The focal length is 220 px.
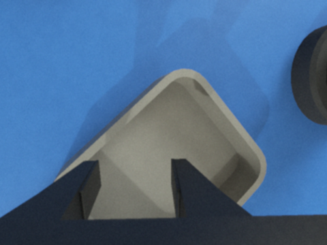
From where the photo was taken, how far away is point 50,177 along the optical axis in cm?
14.2

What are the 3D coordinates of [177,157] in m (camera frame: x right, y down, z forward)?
(0.010, 0.026, 0.165)

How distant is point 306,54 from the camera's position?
0.597ft

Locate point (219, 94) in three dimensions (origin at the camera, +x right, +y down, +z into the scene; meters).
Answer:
(0.044, -0.022, 0.175)

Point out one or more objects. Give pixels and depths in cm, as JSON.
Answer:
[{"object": "tray", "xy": [165, 137], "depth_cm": 16.1}]

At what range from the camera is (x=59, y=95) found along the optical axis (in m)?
0.14

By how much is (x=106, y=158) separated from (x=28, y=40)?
0.09 metres

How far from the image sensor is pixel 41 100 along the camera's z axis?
137mm

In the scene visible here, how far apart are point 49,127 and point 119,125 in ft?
0.17

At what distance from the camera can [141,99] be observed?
5.04 inches

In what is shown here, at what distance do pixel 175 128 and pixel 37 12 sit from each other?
117 mm

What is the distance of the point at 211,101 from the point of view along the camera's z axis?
0.14 m

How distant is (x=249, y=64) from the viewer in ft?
0.59

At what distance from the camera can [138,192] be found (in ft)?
0.52
